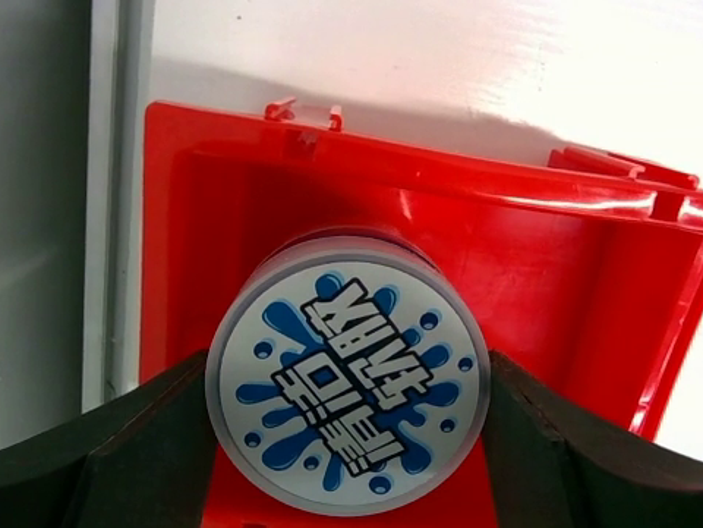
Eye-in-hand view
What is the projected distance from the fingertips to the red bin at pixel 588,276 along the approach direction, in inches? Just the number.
2.6
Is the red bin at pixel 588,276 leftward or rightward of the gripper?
right
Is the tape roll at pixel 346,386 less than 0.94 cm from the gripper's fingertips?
Nope
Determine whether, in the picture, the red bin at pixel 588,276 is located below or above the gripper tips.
Above
